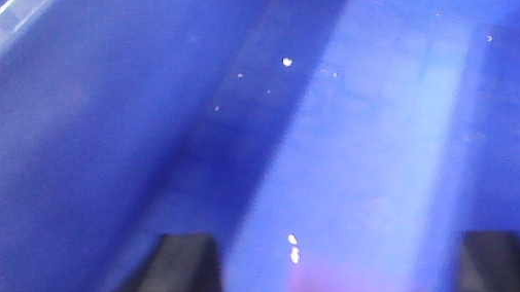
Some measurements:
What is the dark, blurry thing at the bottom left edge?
Probably a gripper finger
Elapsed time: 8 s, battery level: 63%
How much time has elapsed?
8 s
Tell me how far the end effector's fingertips are from the blue bin near x=124, y=106. I need it in centimetres.
Measured at the fingertips, my distance to the blue bin near x=124, y=106 is 21.5 cm.
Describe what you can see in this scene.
The view is filled by a smooth blue surface that looks like the inside of a bin, with a few small bright specks or glints on it. Two dark, blurry shapes, likely gripper fingers, show at the bottom left and bottom right. There is a faint pinkish patch near the bottom edge.
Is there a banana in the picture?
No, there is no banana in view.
